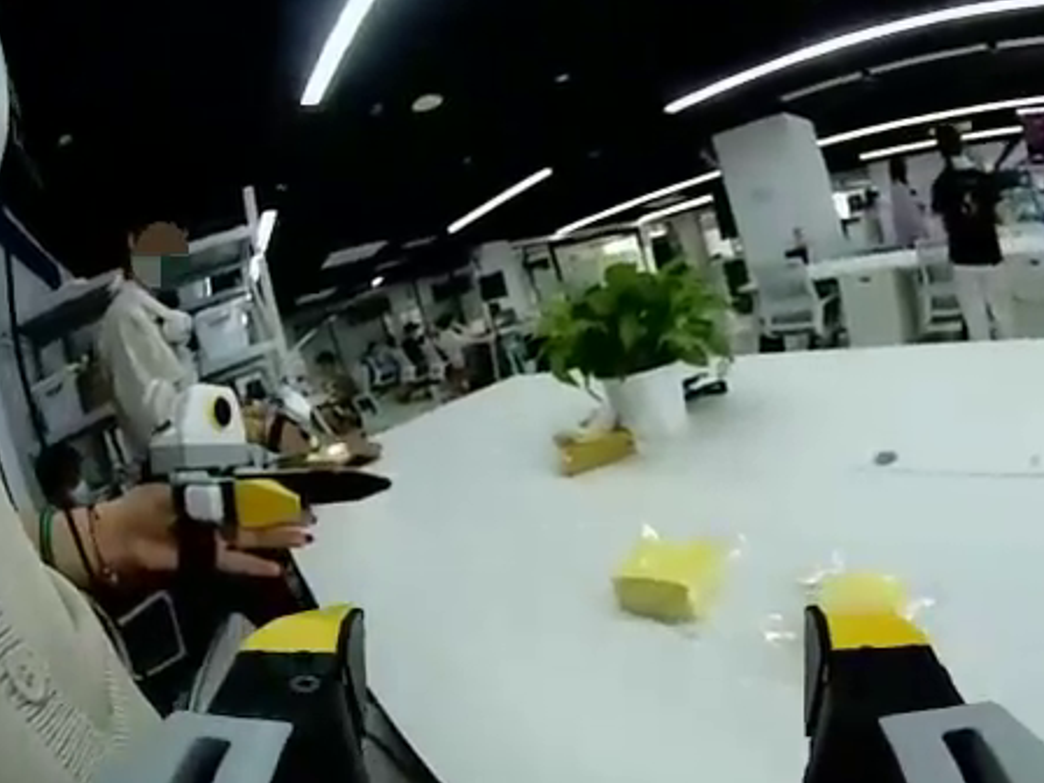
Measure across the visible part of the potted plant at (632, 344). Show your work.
Actual span ≈ 26.6 cm
Endpoints: (601, 386), (688, 271)
Apparent span = √((688 - 601)² + (386 - 271)²) = 144 px
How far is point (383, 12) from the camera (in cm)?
195.6
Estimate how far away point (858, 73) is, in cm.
392.9
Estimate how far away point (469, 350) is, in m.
5.79
